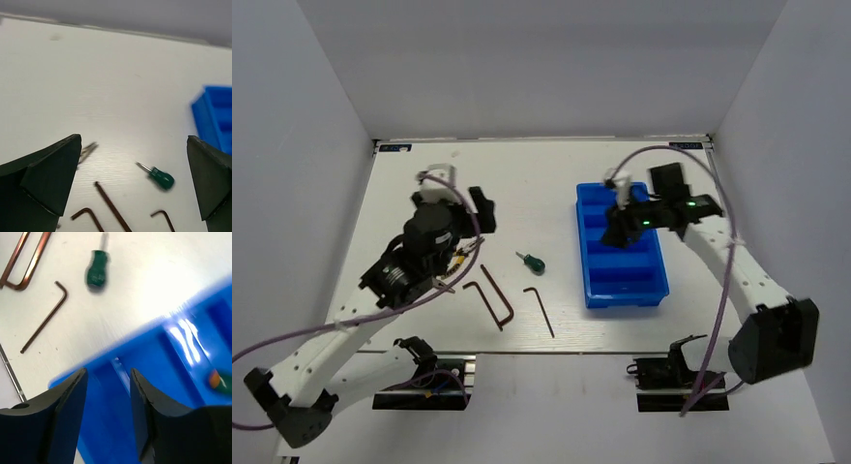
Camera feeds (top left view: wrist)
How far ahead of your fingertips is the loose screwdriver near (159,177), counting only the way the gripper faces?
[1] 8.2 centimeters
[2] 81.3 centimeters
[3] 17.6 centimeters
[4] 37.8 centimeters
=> 1
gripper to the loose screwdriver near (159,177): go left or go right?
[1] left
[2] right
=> 2
